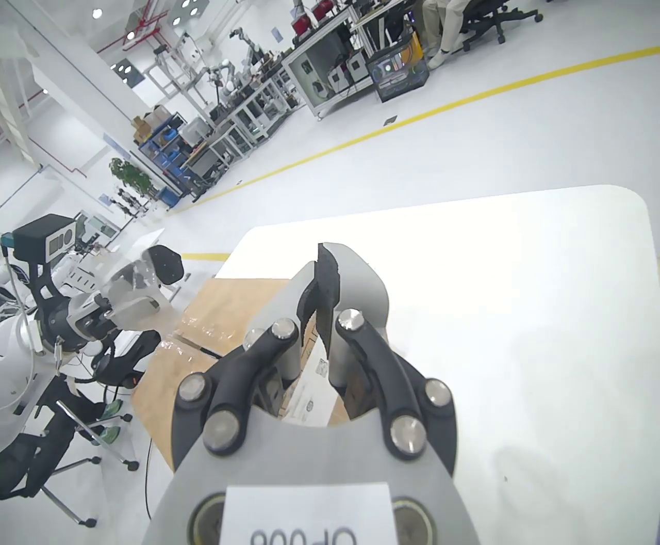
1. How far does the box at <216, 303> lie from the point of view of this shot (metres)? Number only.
0.402
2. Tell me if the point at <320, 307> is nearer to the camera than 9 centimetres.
no
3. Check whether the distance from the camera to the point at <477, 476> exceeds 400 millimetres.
no
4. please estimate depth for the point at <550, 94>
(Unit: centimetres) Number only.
126.4
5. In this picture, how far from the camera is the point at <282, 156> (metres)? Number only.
3.450
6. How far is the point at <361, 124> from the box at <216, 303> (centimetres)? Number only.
265.1
